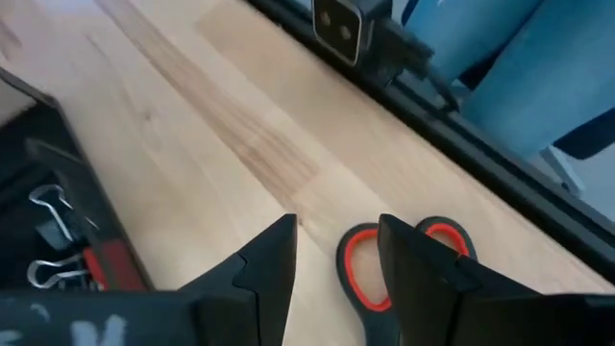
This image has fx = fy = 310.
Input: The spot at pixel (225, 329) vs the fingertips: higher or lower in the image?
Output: Lower
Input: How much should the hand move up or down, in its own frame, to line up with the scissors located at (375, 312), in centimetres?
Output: Down by 6.4 centimetres
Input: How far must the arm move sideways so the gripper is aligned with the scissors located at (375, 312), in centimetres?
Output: Right by 2.3 centimetres
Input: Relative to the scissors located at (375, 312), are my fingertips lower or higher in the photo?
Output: Higher
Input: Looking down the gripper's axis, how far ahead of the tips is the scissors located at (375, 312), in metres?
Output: 0.028 metres
